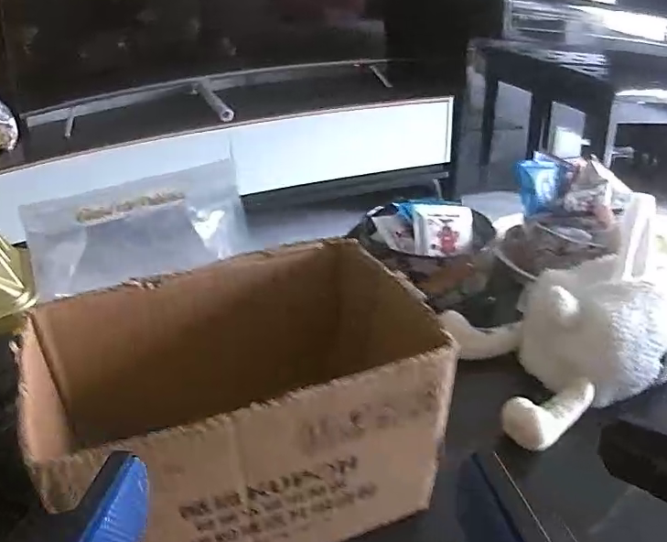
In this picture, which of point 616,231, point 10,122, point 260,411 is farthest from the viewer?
point 10,122

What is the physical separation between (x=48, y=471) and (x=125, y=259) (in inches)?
11.31

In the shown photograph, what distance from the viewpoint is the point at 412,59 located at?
69.71 inches

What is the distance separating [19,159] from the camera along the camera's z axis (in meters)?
1.24

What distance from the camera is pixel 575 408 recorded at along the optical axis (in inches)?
16.76

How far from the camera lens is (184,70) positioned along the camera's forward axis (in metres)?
1.54

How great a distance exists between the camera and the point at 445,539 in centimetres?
35.3

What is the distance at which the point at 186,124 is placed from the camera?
4.503ft

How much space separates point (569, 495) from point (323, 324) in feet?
0.78

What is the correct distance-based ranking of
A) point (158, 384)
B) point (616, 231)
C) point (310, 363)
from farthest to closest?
1. point (616, 231)
2. point (310, 363)
3. point (158, 384)

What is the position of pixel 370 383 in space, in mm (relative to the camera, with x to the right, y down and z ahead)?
(18, 56, 276)

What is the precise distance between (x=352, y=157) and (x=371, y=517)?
1.30 meters

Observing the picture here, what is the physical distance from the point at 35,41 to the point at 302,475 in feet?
4.92

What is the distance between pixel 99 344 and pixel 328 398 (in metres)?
0.19

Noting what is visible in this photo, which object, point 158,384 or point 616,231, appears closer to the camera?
point 158,384

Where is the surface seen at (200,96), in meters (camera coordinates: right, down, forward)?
(-0.386, -0.522, 1.582)

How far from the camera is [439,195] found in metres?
1.74

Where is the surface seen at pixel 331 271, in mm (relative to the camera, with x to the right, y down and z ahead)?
(-1, 0, 415)

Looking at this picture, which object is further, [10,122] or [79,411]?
[10,122]

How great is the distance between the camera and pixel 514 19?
137.8cm

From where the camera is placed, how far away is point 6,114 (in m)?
1.31

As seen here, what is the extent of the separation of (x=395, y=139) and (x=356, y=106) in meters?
0.16
